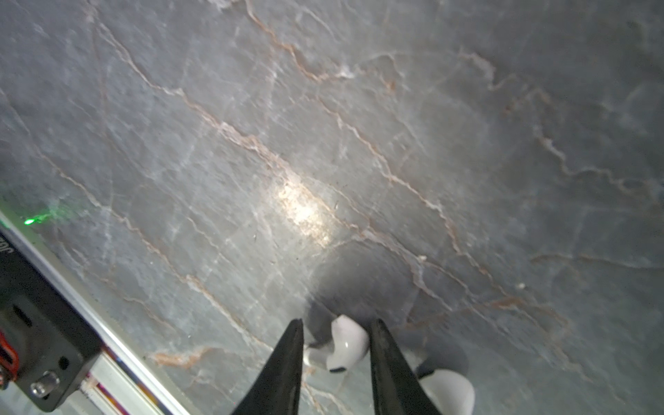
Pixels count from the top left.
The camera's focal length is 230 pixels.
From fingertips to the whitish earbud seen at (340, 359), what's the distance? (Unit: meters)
0.010 meters, roughly.
